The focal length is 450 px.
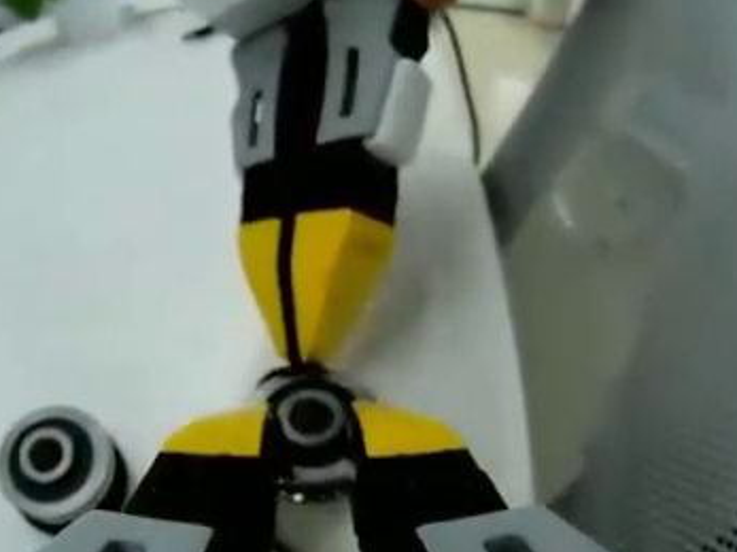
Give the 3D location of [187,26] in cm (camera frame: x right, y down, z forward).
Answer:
(-29.5, -41.2, 62.3)

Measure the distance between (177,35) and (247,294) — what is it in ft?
1.92

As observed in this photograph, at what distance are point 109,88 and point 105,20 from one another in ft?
1.18

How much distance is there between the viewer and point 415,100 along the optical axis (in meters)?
0.13

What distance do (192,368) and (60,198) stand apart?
0.17 m

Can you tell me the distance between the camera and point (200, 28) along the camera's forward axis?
553mm

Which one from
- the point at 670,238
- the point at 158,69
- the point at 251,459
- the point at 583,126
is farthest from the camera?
the point at 158,69

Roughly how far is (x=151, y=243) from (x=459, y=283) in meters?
0.15

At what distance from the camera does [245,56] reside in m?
0.16

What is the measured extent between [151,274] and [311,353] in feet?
0.35

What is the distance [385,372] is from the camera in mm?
167

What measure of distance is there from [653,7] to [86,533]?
0.943 ft

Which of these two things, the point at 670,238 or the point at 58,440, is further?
the point at 670,238

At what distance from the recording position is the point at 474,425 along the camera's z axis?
5.97 inches

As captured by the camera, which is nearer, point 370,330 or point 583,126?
point 370,330

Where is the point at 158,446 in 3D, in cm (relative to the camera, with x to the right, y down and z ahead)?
(-6.8, 6.1, 13.5)

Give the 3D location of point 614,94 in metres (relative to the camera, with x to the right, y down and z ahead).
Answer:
(0.136, -0.089, 0.202)

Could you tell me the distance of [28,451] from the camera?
10.2cm

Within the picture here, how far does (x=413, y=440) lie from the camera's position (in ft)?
0.32

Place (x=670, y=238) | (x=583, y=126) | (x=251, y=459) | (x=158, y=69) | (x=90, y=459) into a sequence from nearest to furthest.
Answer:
(x=251, y=459), (x=90, y=459), (x=670, y=238), (x=583, y=126), (x=158, y=69)

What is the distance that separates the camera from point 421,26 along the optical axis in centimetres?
13.6

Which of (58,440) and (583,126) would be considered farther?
(583,126)

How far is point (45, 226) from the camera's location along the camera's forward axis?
0.21 meters
